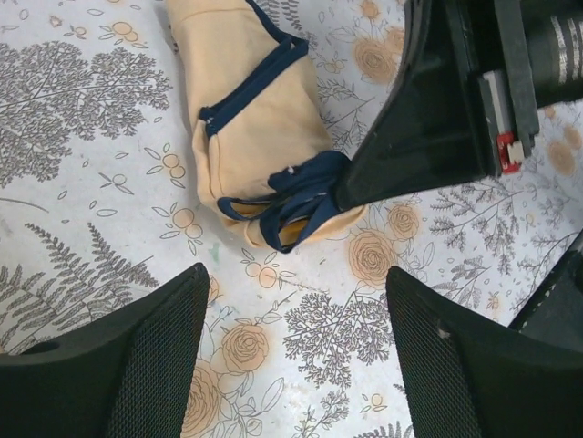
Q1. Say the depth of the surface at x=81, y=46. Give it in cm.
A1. Approx. 24.1 cm

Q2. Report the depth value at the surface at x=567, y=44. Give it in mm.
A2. Approx. 173 mm

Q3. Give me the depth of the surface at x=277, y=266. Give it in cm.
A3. Approx. 24.2 cm

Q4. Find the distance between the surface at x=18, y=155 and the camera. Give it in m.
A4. Approx. 0.210 m

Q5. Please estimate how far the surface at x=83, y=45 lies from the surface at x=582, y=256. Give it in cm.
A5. Approx. 42.8 cm

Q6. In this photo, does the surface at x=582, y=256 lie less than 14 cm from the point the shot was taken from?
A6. No

